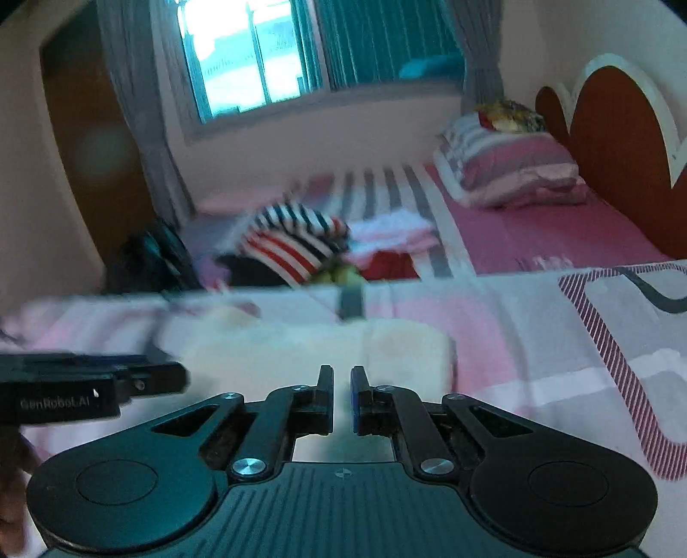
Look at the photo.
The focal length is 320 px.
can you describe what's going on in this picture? a dark gripper is held over a cream cloth on a patterned bedsheet, with another device at the left and a bed with clothes, pillows and a curtained window behind.
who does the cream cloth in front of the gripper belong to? i can't tell who owns it from the photo.
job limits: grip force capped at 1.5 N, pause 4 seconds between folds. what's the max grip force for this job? the grip force is capped at 1.5 N.
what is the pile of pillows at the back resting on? the pillows are on the bed with the pink and grey striped sheet.
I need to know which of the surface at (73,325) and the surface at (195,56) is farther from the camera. The surface at (195,56)
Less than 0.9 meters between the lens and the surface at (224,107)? No
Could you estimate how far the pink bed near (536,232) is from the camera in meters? 0.86 meters
